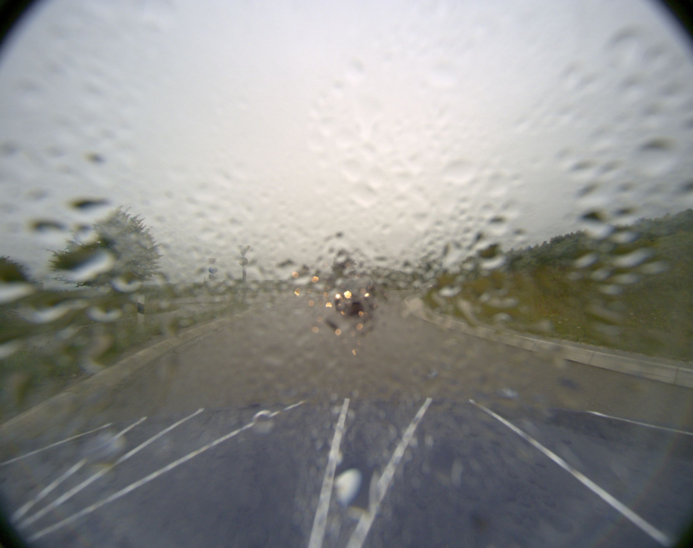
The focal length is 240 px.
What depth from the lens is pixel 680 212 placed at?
3944 cm

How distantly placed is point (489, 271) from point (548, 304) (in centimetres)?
5234

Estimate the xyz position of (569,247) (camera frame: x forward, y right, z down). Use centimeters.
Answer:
(7368, 6707, -879)

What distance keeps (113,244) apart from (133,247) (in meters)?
0.87

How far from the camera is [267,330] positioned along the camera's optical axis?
25.6 ft

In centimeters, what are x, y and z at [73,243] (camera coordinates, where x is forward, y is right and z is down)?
(1328, -1499, -179)

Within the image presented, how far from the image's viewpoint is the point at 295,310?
499 inches

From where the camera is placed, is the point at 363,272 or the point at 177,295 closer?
the point at 177,295

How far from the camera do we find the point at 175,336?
20.5ft

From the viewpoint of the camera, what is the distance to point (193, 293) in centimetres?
3272

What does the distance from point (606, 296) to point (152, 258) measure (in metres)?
22.4

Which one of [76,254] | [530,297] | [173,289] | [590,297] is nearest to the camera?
[590,297]

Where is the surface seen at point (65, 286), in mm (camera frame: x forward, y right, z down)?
(13376, -15539, 512)

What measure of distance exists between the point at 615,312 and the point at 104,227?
75.2 feet

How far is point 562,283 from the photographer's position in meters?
8.56

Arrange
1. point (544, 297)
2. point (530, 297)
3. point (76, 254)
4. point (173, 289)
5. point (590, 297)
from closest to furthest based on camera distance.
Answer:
point (590, 297) < point (544, 297) < point (530, 297) < point (76, 254) < point (173, 289)

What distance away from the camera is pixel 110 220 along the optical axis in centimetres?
1443

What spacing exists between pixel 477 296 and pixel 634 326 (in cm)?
511

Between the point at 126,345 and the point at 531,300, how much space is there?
11.6 m

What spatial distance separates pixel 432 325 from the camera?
729cm

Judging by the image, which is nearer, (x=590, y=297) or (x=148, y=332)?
(x=148, y=332)

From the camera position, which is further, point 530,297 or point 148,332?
point 530,297

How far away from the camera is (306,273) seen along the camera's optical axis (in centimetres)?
2933
